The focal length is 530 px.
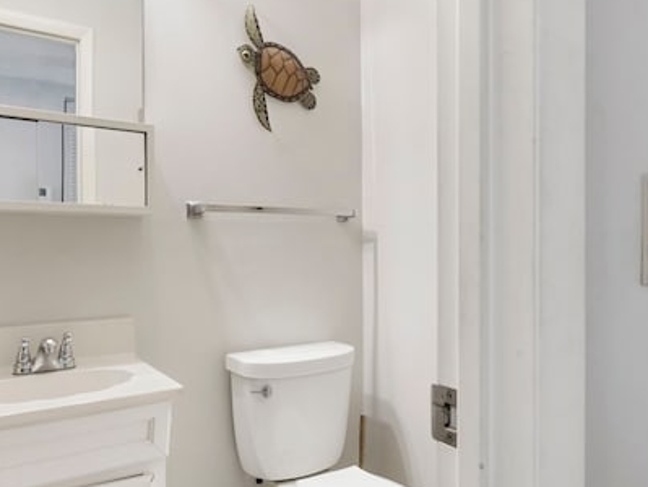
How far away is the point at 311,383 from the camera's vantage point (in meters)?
1.63

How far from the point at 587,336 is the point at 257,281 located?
1269 millimetres

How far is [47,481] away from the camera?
1.05m

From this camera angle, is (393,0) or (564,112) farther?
(393,0)

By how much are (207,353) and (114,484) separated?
0.54 m

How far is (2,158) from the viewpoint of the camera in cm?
128

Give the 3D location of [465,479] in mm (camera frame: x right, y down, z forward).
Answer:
(141, 239, 541)

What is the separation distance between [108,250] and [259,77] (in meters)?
0.75

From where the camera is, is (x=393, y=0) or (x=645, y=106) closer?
(x=645, y=106)

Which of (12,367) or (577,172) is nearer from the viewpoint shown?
(577,172)

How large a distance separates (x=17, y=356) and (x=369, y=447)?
4.06ft

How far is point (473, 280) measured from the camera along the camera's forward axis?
1.78ft

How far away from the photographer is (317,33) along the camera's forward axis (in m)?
1.91

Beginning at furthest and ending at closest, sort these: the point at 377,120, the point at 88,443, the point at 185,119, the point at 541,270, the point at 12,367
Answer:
the point at 377,120
the point at 185,119
the point at 12,367
the point at 88,443
the point at 541,270

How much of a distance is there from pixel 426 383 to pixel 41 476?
3.74 feet

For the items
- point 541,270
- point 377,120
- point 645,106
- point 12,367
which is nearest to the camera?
point 541,270

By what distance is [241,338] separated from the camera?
169 cm

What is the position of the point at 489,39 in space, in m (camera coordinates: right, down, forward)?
(0.16, -0.20, 0.54)

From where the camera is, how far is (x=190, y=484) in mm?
1579

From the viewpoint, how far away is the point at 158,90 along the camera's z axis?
156 cm

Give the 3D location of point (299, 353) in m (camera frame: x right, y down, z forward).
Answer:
(-0.08, 0.35, 1.69)

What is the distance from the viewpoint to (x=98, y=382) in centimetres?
134

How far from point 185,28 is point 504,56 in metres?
1.33
